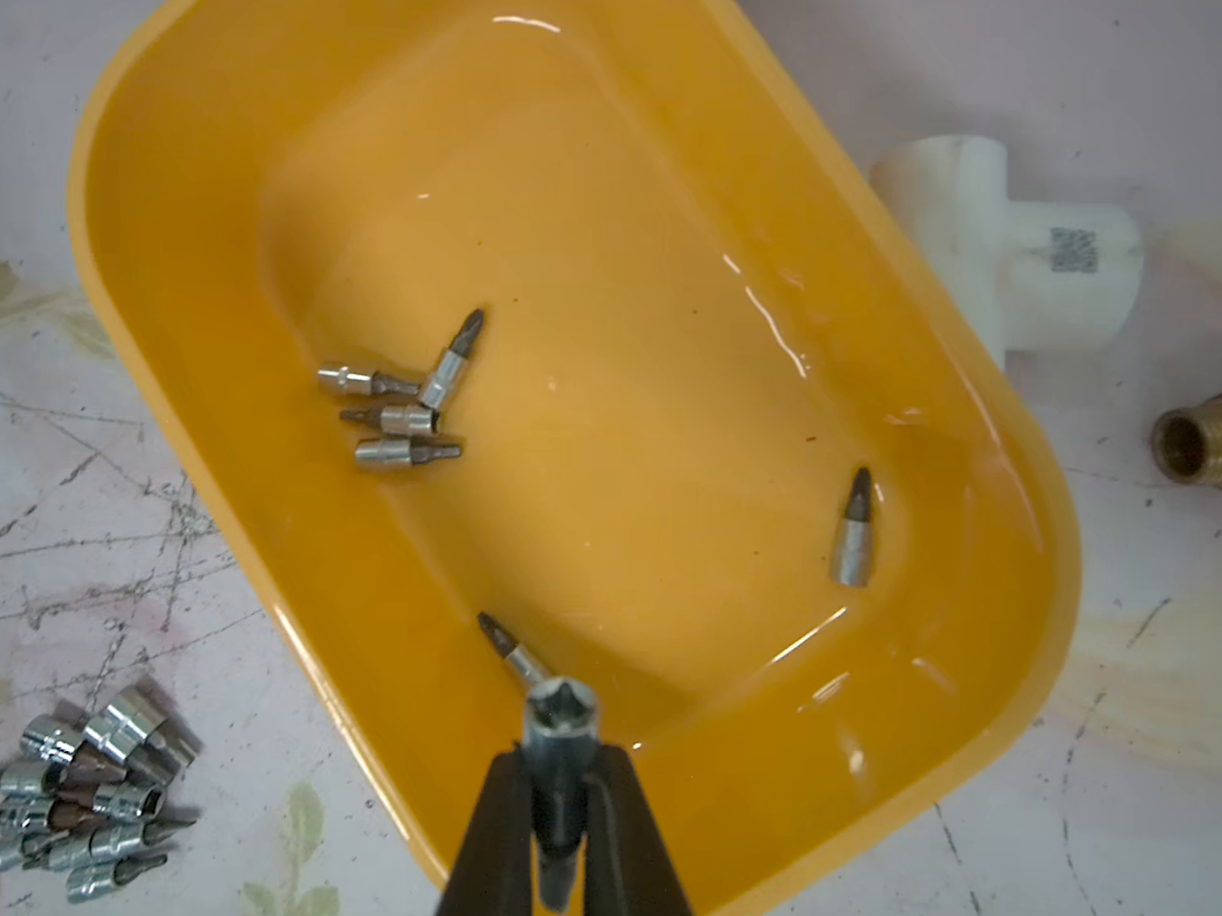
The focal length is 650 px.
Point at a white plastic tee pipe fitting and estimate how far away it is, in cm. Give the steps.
Position in the image: (1036, 267)
Opposite edges: (954, 135), (1102, 344)
Size in pixels = √((1102 − 954)² + (344 − 135)²) = 256 px
Actual size ≈ 6.3 cm
Depth = focal length × actual size / size in pixels = 650 × 6.3 / 256 = 16.0 cm
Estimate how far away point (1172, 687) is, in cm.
18.9
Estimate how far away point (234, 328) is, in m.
0.200
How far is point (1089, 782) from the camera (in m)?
0.192
